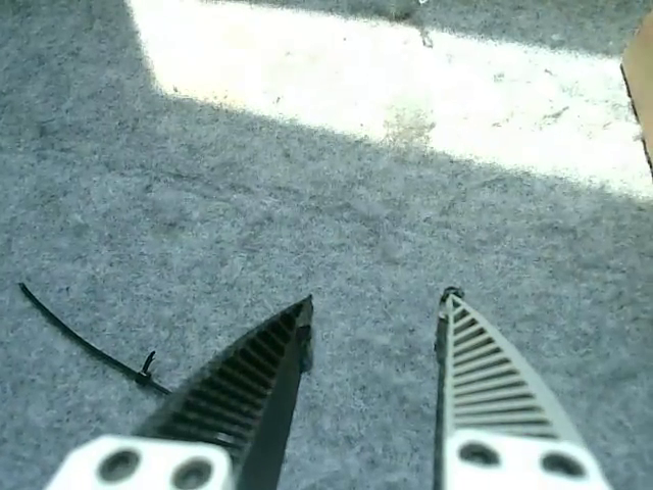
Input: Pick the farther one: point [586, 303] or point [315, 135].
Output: Point [315, 135].
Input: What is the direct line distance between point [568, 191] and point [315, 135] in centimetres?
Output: Roughly 11.8 centimeters.
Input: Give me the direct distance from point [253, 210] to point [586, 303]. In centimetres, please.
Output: Roughly 14.8 centimeters.
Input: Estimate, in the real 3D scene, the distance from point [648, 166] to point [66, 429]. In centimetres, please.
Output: Roughly 27.4 centimeters.
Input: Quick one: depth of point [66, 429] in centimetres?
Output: Roughly 18.9 centimeters.
